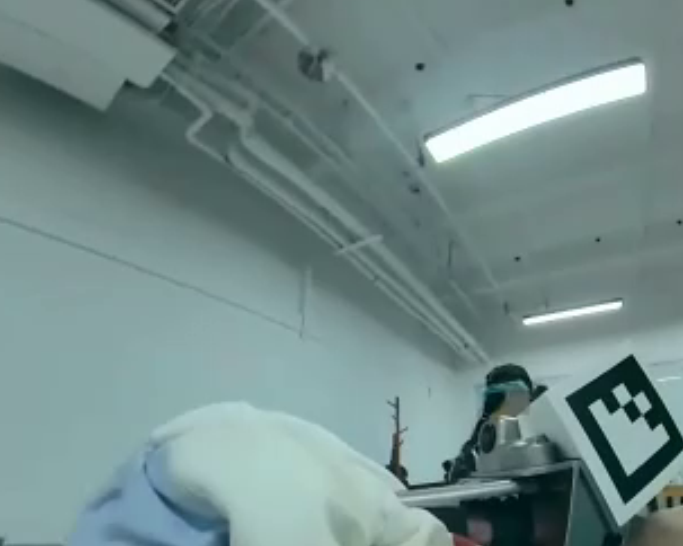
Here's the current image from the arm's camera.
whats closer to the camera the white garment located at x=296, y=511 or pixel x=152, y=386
the white garment located at x=296, y=511
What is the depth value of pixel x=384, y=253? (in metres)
2.763m
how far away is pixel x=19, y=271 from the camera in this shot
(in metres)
1.153m
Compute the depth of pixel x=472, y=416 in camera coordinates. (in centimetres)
494.3cm
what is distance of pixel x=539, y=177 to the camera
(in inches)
128.1in
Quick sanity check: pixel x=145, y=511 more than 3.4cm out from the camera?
yep
